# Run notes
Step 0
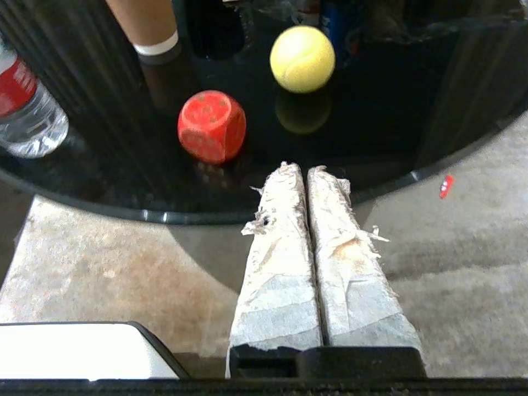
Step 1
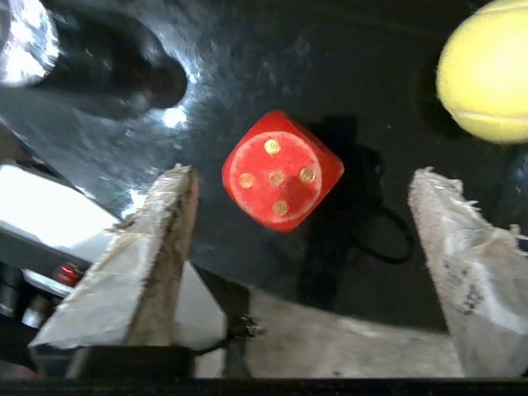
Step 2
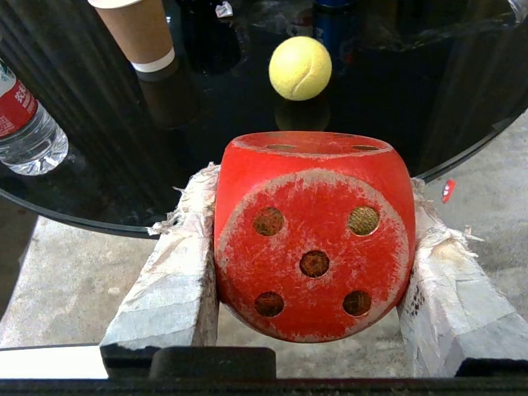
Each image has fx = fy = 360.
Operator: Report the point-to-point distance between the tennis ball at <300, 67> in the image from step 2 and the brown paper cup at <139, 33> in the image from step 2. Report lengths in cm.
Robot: 20.4 cm
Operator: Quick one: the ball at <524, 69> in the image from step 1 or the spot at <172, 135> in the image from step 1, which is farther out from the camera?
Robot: the spot at <172, 135> in the image from step 1
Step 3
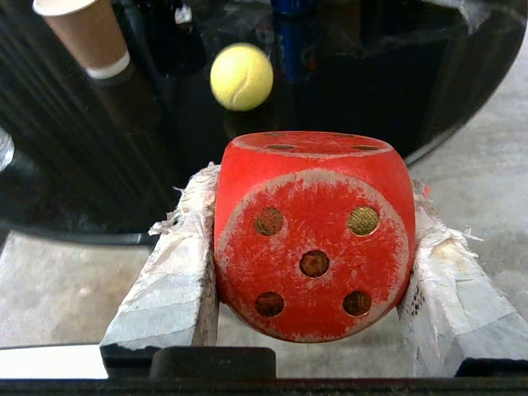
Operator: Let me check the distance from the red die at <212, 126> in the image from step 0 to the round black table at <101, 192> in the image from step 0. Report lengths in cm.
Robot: 13.1 cm
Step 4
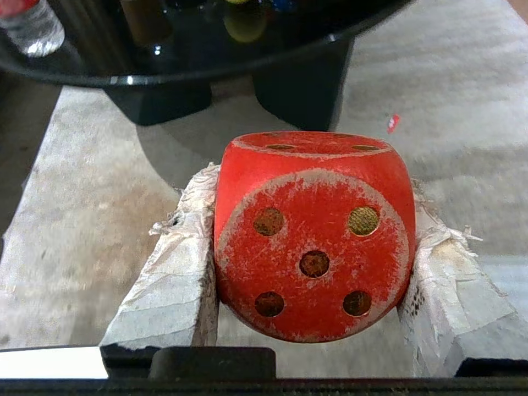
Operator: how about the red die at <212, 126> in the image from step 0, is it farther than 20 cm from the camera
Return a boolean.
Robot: true
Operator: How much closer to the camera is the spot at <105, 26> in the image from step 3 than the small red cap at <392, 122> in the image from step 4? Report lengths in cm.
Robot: 50.7 cm
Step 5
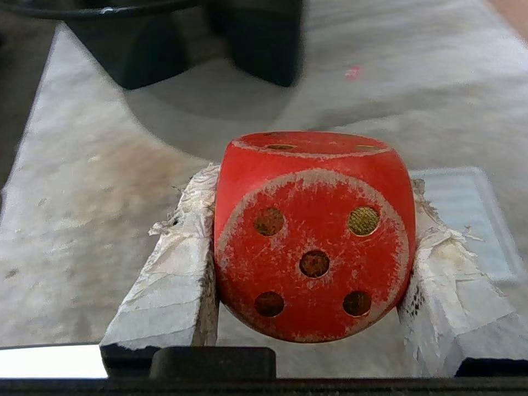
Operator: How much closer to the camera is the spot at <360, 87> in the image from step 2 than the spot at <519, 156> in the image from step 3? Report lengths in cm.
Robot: 41.8 cm
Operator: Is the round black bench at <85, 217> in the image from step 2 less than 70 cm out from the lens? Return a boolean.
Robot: true
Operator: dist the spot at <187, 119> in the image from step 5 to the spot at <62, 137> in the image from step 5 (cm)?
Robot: 37.4 cm
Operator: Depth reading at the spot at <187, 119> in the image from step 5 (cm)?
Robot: 101.9 cm
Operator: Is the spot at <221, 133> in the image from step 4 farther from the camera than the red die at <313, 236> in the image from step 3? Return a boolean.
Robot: true
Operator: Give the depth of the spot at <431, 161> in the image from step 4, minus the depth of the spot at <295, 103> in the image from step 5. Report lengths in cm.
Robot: -15.0 cm
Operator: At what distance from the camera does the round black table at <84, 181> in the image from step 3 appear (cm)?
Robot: 36.9 cm
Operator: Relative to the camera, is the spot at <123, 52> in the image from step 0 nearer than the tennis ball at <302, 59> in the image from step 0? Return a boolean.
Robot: false
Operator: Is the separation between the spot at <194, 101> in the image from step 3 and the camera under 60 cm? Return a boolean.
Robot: true
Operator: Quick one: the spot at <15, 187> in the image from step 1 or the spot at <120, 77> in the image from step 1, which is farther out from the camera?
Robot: the spot at <15, 187> in the image from step 1
